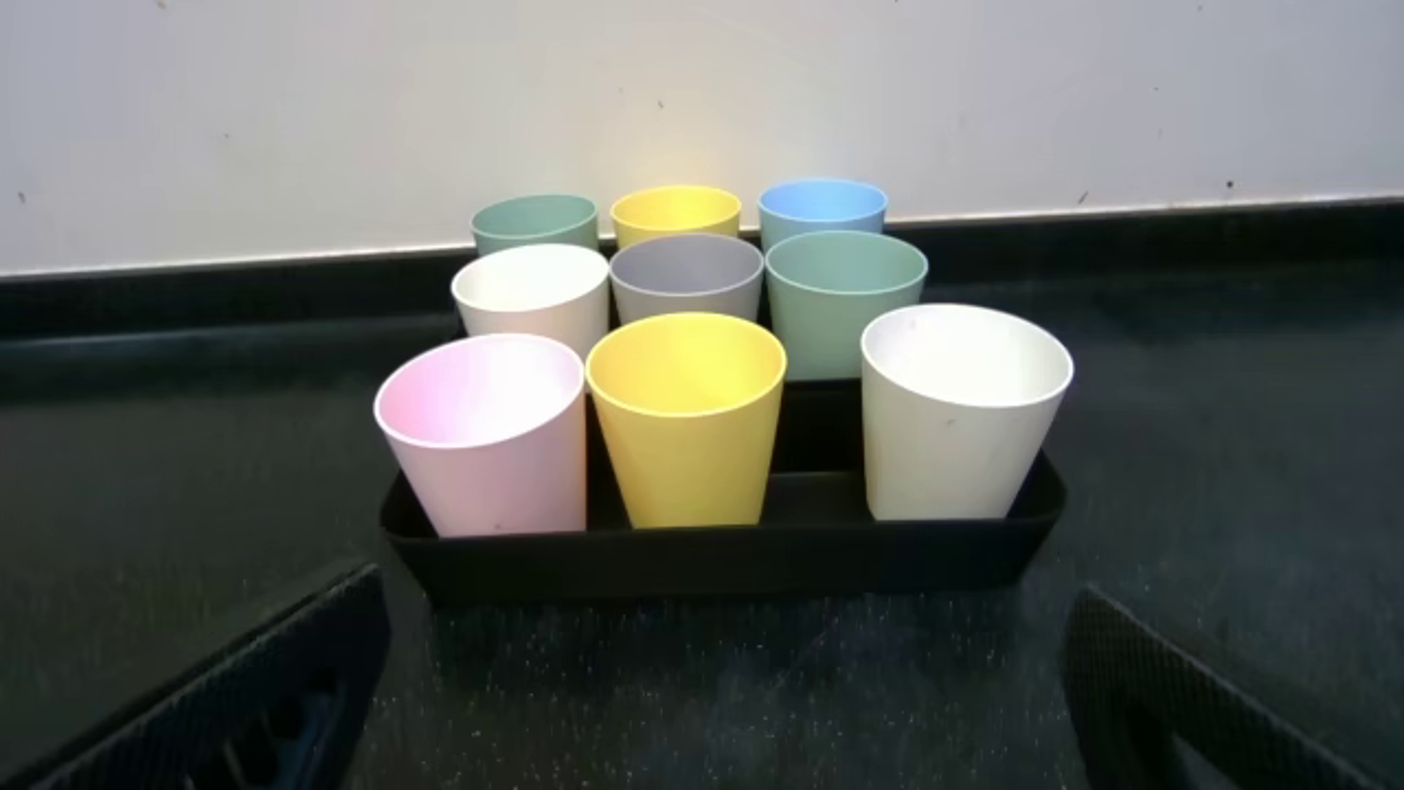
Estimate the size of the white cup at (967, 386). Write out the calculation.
Physical size ≈ 8.5 cm
Opposite edges: (967, 306), (967, 516)
Size in the image = 516 − 306 = 210 px
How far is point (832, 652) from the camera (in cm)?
26.7
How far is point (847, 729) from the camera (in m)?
0.241
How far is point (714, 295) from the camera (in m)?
0.322
